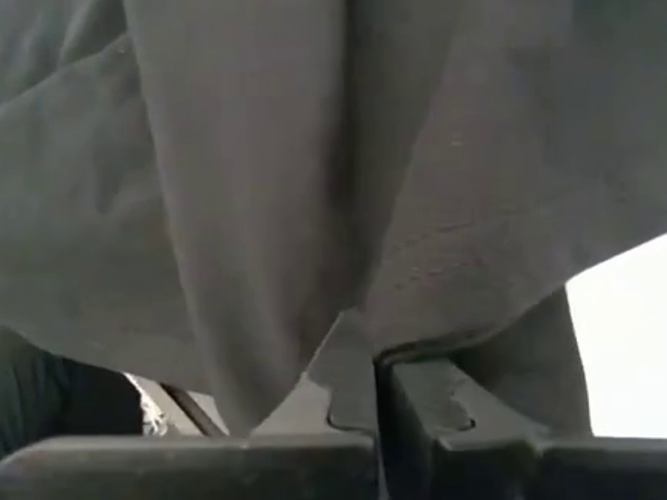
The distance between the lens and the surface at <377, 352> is 8.3 cm.
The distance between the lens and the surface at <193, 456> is 3.4 cm.
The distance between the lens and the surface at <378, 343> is 8.7 cm.
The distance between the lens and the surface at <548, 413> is 10.6 cm.
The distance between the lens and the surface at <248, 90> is 13.2 cm.
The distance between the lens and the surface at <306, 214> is 12.7 cm.
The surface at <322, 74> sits 13.0 cm from the camera.
